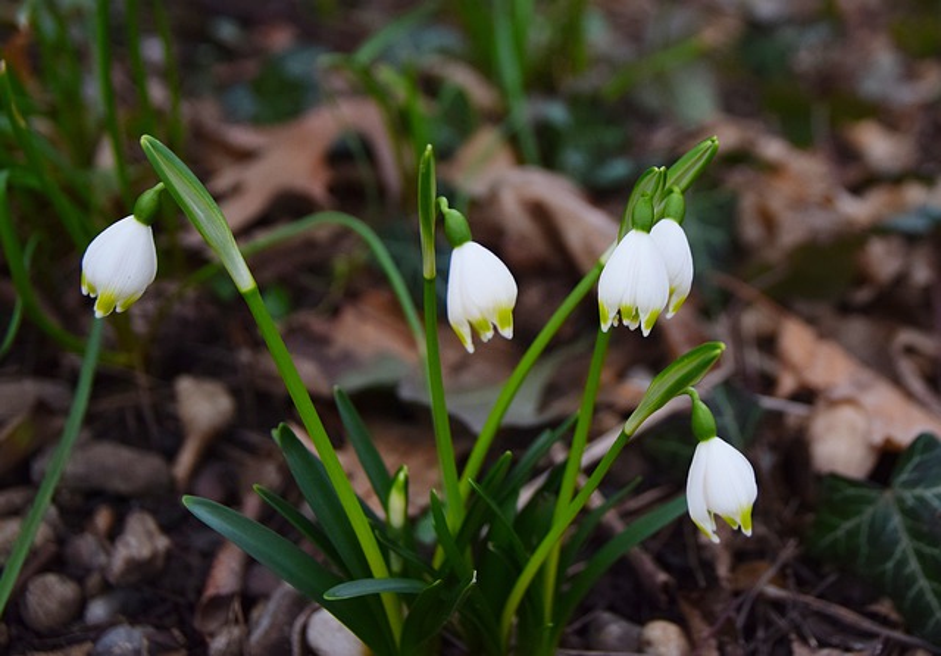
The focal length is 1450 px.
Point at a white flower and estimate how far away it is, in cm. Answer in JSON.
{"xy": [480, 294], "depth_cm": 31.4}
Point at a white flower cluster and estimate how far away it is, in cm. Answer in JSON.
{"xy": [646, 277], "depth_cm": 31.0}
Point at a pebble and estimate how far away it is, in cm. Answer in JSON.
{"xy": [112, 469], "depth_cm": 44.1}
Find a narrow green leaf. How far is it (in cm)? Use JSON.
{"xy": [288, 565], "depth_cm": 35.0}
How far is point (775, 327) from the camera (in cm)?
54.1
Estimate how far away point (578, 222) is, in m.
0.53
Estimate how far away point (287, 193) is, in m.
0.55
